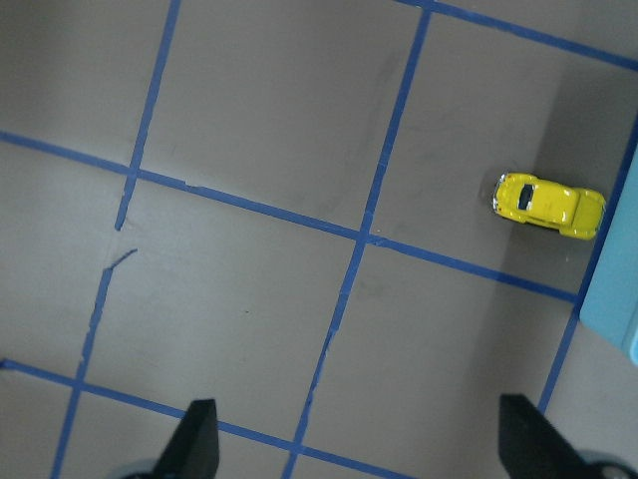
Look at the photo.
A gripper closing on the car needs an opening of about 0.044 m.
